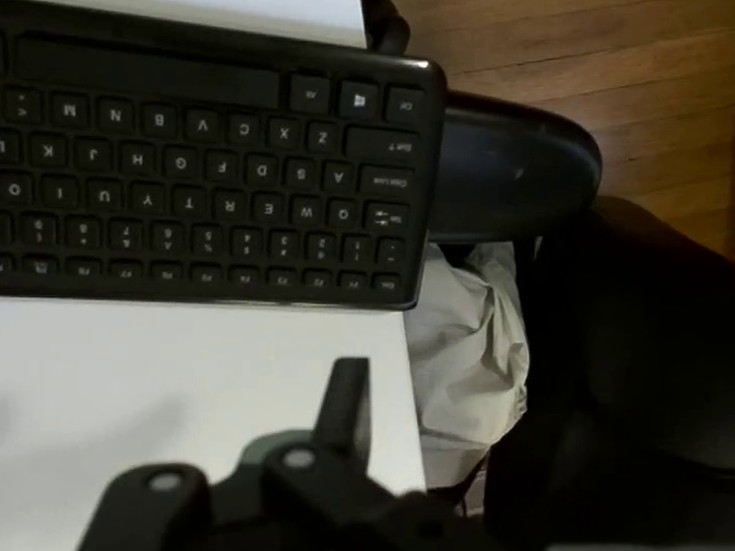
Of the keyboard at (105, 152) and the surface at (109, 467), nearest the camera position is the keyboard at (105, 152).
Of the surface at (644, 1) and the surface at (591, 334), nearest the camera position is the surface at (591, 334).
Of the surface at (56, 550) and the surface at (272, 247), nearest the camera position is the surface at (272, 247).
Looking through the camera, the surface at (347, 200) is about 0.389 meters away.
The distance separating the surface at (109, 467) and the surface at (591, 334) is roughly 0.402 meters.
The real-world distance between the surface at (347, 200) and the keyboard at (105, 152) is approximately 0.116 meters.
